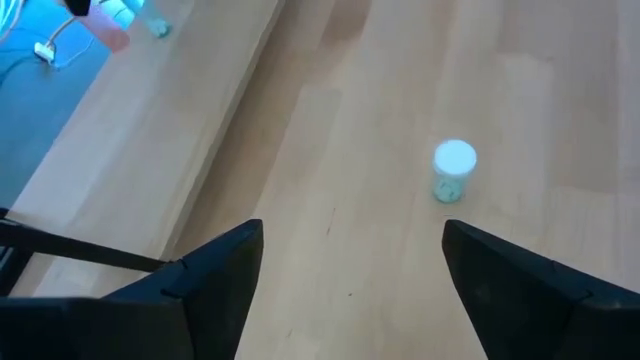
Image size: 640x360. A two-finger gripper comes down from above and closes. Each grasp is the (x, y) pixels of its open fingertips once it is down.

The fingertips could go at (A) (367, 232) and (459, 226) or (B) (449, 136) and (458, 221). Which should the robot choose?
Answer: B

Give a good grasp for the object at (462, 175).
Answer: [[417, 169], [484, 184]]

